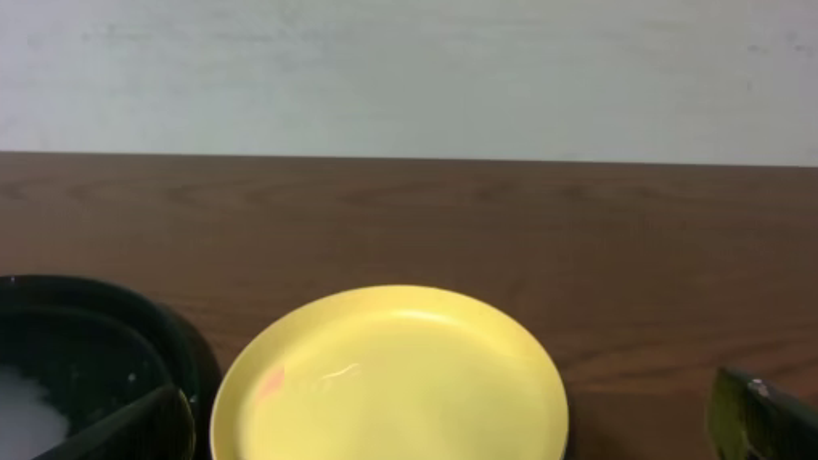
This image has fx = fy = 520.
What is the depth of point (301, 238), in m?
0.481
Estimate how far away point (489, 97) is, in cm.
58.8
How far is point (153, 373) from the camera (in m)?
0.331
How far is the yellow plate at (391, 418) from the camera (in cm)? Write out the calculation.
Physical size ≈ 19.1 cm
Opposite edges: (216, 403), (566, 403)
Apparent size = 566 − 216 = 350 px
Distance = focal length × physical size ÷ apparent size = 520 × 19.1 ÷ 350 = 28.4 cm
